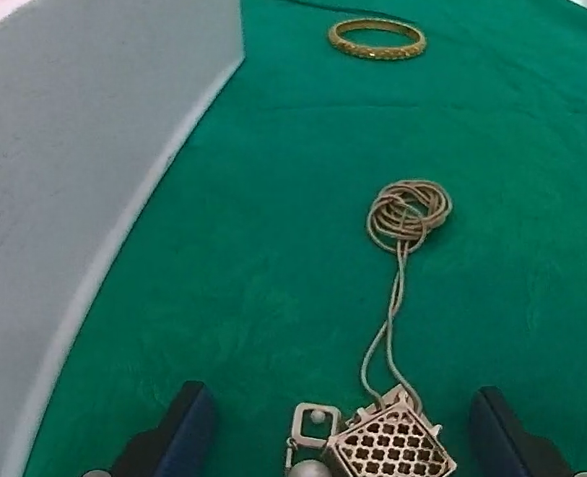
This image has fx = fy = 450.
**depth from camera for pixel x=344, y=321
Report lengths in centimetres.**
13.8 cm

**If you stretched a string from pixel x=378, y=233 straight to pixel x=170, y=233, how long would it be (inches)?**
3.1 in

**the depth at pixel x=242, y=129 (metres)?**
0.220 m

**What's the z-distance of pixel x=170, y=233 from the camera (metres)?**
0.170 m

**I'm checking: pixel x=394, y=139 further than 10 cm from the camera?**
yep

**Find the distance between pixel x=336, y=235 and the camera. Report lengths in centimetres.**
16.4 cm

